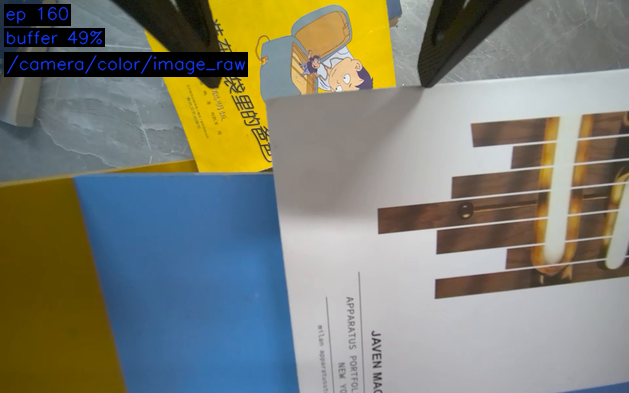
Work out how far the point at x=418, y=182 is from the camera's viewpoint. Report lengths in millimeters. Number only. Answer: 104
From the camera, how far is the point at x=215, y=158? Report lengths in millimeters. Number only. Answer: 221
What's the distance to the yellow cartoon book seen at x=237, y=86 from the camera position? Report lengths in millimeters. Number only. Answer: 208
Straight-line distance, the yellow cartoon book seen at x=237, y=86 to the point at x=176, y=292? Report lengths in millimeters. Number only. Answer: 171
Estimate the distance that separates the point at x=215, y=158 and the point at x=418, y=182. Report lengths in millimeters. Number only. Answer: 195
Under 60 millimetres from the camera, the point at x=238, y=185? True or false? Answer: false
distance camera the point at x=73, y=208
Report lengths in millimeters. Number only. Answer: 119
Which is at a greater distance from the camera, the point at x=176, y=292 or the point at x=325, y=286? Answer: point at x=176, y=292
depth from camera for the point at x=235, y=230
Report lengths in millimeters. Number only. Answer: 131
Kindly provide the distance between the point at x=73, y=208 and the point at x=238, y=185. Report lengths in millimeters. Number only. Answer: 87
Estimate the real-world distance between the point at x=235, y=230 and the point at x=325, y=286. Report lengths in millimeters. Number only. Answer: 62
